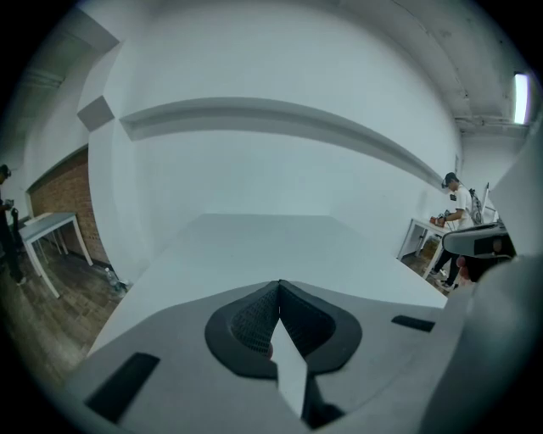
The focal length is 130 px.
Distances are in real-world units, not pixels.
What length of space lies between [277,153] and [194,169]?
56.8 cm

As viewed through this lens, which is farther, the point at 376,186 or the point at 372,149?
the point at 376,186

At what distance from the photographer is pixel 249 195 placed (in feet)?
2.884

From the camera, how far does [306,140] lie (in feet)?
2.676

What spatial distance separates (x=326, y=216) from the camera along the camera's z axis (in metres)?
1.011

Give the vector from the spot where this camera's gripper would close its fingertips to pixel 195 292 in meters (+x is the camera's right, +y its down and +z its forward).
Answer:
(-0.226, 0.153, 0.173)

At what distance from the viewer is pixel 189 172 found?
0.752m

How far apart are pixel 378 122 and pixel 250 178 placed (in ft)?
3.589

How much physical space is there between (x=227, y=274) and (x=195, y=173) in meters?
0.731

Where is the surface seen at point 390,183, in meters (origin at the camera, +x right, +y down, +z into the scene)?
(1.209, -0.344, 1.067)

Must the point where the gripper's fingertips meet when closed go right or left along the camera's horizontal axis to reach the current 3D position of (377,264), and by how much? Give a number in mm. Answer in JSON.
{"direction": "right", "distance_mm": 422}

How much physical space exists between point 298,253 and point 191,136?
960mm

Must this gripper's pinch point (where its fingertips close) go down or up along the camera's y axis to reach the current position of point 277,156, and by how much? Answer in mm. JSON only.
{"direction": "up", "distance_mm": 459}

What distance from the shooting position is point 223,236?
1.941ft

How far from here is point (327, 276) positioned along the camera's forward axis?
1.270 feet

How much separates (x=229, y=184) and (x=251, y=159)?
0.731ft

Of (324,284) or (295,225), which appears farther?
(295,225)

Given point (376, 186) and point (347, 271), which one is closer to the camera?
point (347, 271)

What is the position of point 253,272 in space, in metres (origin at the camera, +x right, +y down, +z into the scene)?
(-0.073, 0.182, 0.388)

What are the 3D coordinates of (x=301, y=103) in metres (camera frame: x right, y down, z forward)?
(0.149, -0.662, 0.604)

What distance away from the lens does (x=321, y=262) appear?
1.506ft

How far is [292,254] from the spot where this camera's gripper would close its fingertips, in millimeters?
405

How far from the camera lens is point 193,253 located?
1.421ft

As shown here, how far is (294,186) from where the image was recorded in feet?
2.992

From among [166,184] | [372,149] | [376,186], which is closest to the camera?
[166,184]

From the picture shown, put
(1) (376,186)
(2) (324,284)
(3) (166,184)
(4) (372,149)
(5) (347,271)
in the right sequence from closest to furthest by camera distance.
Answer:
(2) (324,284) < (5) (347,271) < (3) (166,184) < (4) (372,149) < (1) (376,186)

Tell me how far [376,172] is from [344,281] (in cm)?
114.0
